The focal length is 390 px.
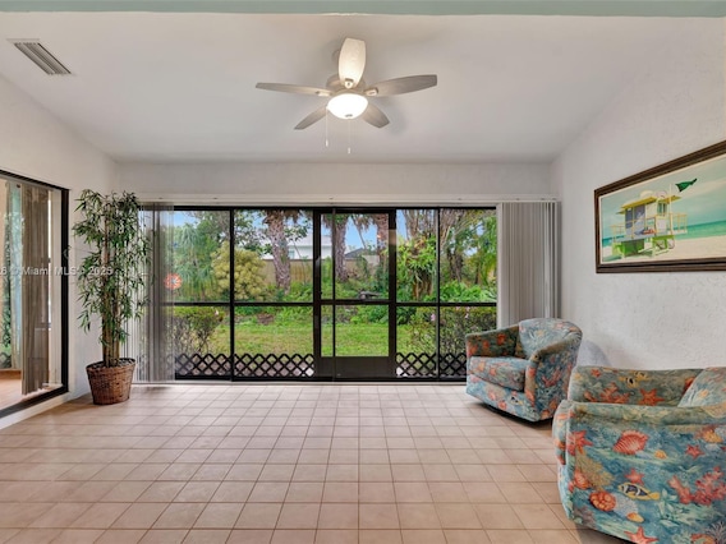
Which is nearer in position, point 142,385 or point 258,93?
point 258,93

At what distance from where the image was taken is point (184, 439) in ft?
9.71

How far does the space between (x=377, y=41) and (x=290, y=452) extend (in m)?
2.75

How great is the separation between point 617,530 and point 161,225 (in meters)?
4.49

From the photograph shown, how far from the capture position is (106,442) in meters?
2.89

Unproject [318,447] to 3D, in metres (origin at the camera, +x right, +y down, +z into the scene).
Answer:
(-0.32, 1.26, 2.82)

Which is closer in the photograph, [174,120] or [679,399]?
[679,399]

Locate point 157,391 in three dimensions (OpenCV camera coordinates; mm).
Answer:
(-2196, 1279, 4167)

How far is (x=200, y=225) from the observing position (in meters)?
4.48

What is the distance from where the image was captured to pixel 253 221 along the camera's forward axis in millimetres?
4569

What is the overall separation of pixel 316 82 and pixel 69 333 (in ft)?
10.8

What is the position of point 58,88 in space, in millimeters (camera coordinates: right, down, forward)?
(-2309, -1389, 2938)

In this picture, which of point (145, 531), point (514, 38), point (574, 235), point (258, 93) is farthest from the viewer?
point (574, 235)

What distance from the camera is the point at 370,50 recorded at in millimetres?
2460

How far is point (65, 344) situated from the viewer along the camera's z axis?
3738 mm

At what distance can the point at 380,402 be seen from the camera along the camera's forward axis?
382 cm

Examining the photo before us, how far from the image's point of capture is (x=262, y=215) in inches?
180

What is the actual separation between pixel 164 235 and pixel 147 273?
454 millimetres

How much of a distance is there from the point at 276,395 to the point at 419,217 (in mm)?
2515

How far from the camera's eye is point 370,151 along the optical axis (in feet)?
13.3

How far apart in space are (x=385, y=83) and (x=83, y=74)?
2.16 metres

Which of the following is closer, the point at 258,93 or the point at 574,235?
the point at 258,93

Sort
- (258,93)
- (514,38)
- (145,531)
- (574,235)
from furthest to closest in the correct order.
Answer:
(574,235)
(258,93)
(514,38)
(145,531)
